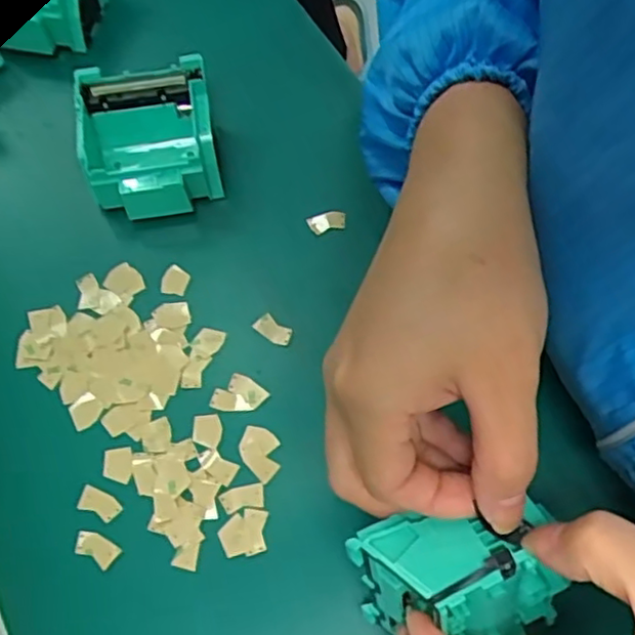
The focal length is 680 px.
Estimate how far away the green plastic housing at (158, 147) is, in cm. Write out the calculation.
Endpoints: (132, 72), (154, 218)
True size ~ 8.2 cm
Size in pixels = sqrt((154 - 132)**2 + (218 - 72)**2) = 148 px
Depth = focal length * true size / size in pixels = 680 * 8.2 / 148 = 37.7 cm
